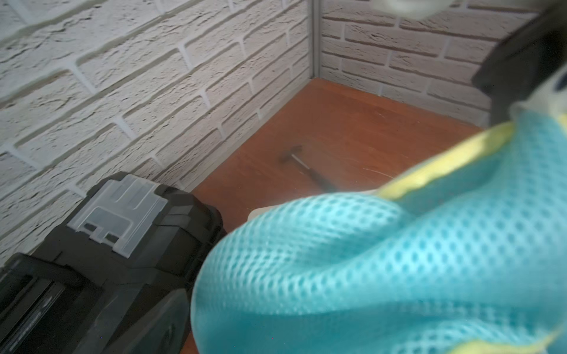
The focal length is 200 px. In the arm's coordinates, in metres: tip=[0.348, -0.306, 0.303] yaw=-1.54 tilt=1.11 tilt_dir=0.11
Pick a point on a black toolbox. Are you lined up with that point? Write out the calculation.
Black toolbox: pixel (97, 294)
Going straight down, the gripper lands at: (308, 327)
Error right in the picture ≈ -0.244 m
Error up in the picture ≈ 0.028 m
Picture right, in the arm's axes = (cos(yaw), sin(yaw)) = (cos(-1.54), sin(-1.54)) = (0.031, -1.000)
Picture up, in the arm's axes = (-sin(yaw), cos(yaw)) = (1.000, 0.031)
Move = error right × picture right + error up × picture up = -0.244 × (0.031, -1.000) + 0.028 × (1.000, 0.031) = (0.020, 0.245) m
Goal = tip + move = (0.348, -0.306) + (0.020, 0.245) = (0.368, -0.061) m
Length of the move = √(0.020² + 0.245²) = 0.246 m
Lined up (within 0.02 m)? 0.246 ≥ 0.02, so no
